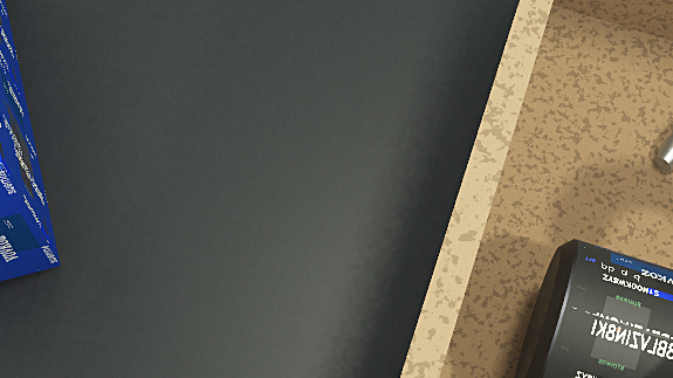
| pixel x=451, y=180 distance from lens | 47.1 centimeters. |
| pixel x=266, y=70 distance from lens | 49.0 centimeters. |
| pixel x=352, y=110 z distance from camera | 48.3 centimeters. |
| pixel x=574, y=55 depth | 49.2 centimeters. |
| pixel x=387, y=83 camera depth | 48.8 centimeters. |
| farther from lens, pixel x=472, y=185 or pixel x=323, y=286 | Pixel x=323, y=286. |
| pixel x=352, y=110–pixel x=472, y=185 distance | 20.3 centimeters. |
